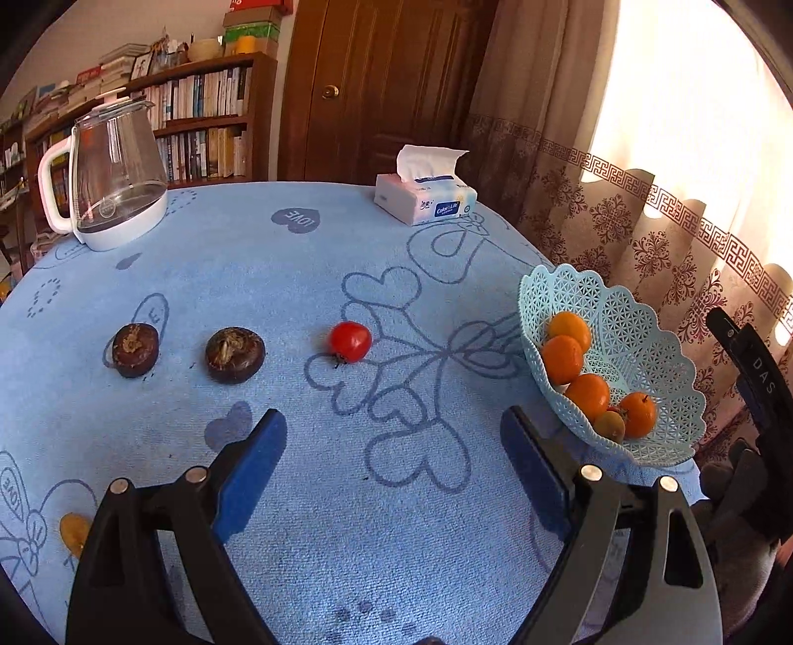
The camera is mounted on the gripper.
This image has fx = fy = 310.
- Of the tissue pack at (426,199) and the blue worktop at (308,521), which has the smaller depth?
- The blue worktop.
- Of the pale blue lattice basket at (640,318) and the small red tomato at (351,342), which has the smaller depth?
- The small red tomato.
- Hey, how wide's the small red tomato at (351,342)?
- Approximately 29 mm.
